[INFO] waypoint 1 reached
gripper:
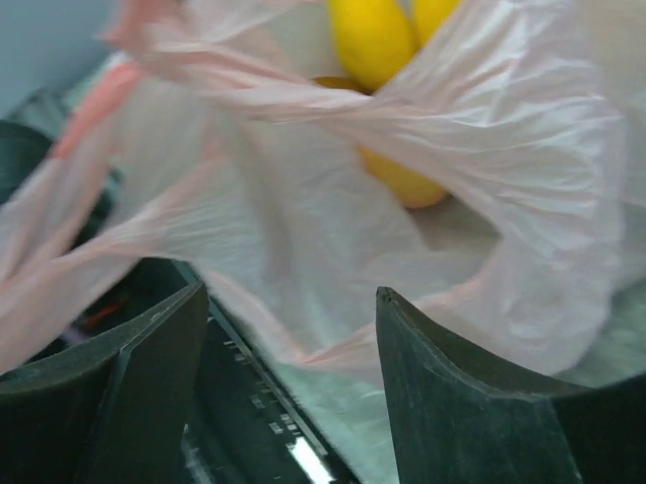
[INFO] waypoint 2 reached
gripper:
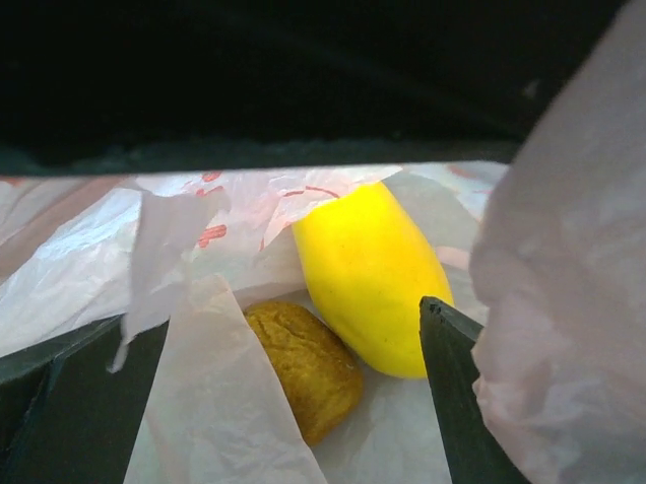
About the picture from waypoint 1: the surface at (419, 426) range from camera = 9 centimeters
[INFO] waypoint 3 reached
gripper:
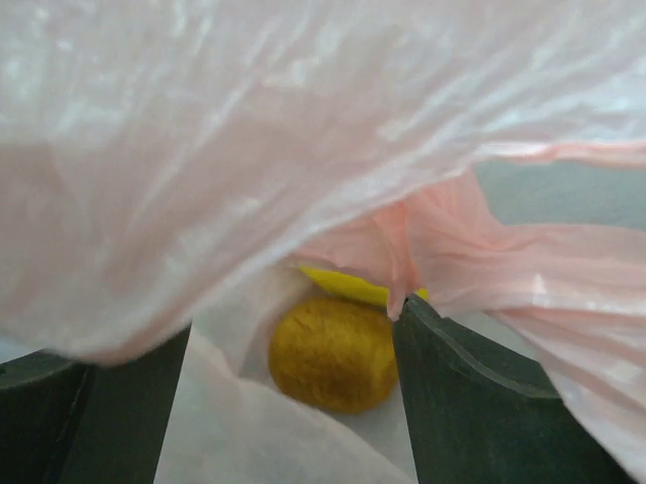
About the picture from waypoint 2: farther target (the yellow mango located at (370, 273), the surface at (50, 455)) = the yellow mango located at (370, 273)
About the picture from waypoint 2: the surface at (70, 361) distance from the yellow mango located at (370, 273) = 12 centimeters
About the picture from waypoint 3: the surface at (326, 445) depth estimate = 23 centimeters
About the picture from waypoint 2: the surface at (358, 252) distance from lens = 19 centimeters
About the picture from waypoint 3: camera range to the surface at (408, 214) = 14 centimeters
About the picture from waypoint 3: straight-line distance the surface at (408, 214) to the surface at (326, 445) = 15 centimeters
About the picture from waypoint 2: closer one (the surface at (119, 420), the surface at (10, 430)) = the surface at (10, 430)
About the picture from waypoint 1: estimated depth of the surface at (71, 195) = 19 centimeters
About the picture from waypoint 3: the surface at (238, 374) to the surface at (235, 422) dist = 3 centimeters
